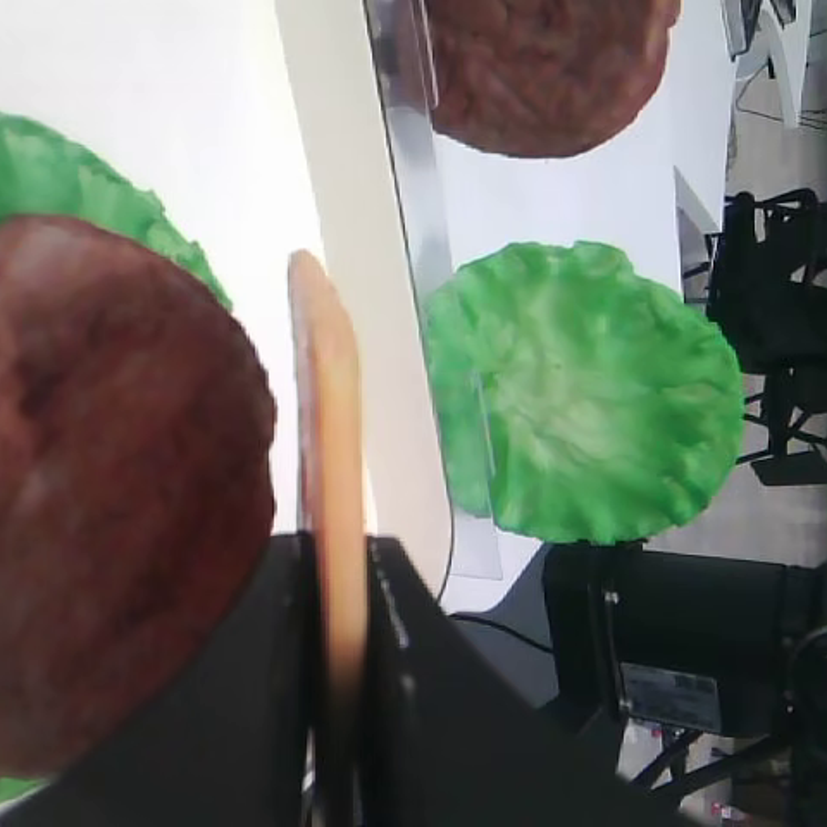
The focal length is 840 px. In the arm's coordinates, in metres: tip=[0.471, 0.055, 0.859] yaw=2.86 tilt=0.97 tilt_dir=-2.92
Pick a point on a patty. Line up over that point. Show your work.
Patty: pixel (31, 498)
Where the gripper would land: (148, 545)
Gap right in the image ≈ -0.024 m
Gap up in the image ≈ 0.011 m
Image right, in the arm's axes = (cos(yaw), sin(yaw)) = (cos(2.86), sin(2.86)) = (-0.961, 0.278)
Image up, in the arm's axes = (-sin(yaw), cos(yaw)) = (-0.278, -0.961)
Move = gap right * image right + gap up * image up = -0.024 * (-0.961, 0.278) + 0.011 * (-0.278, -0.961) = (0.020, -0.017) m
New position = tip + move = (0.471, 0.055) + (0.020, -0.017) = (0.491, 0.038) m
Distance to move = sqrt(0.020^2 + (-0.017)^2) = 0.026 m
Lined up already (within 0.02 m)? 0.026 >= 0.02, so no
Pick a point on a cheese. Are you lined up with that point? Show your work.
Cheese: pixel (329, 397)
Where the gripper would land: (148, 545)
Gap right in the image ≈ -0.023 m (as if seen from straight overhead; perspective puts the point's pixel right of the landing spot)
Gap up in the image ≈ 0.025 m
Image right, in the arm's axes = (cos(yaw), sin(yaw)) = (cos(2.86), sin(2.86)) = (-0.961, 0.278)
Image up, in the arm's axes = (-sin(yaw), cos(yaw)) = (-0.278, -0.961)
Move = gap right * image right + gap up * image up = -0.023 * (-0.961, 0.278) + 0.025 * (-0.278, -0.961) = (0.015, -0.030) m
New position = tip + move = (0.471, 0.055) + (0.015, -0.030) = (0.486, 0.025) m
Distance to move = sqrt(0.015^2 + (-0.030)^2) = 0.034 m
Lined up (within 0.02 m)? 0.034 >= 0.02, so no
